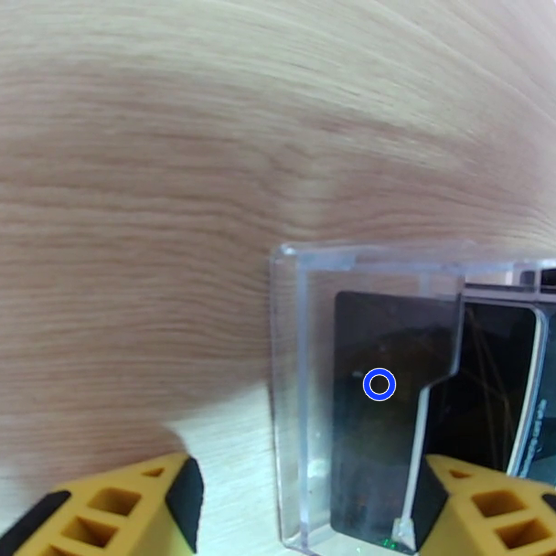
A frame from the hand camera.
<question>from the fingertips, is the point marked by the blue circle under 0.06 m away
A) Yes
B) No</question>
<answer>A)</answer>
